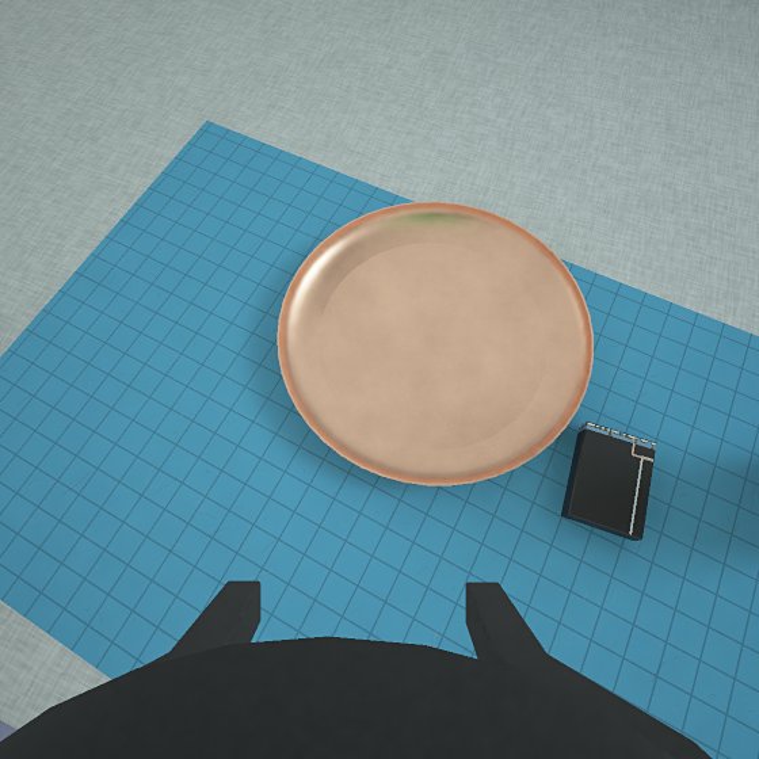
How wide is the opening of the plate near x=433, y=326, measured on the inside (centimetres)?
19.7 cm
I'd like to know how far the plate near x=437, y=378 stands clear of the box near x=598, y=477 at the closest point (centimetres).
0.9 cm
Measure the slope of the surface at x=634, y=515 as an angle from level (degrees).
0°
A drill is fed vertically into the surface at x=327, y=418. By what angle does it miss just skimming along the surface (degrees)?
67°
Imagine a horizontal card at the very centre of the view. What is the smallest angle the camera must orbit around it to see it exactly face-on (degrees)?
21°
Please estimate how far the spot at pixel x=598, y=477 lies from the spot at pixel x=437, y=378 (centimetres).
11.0 cm
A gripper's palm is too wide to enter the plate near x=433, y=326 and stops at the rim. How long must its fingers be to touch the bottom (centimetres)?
1.6 cm
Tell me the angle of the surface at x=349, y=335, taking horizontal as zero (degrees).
0°
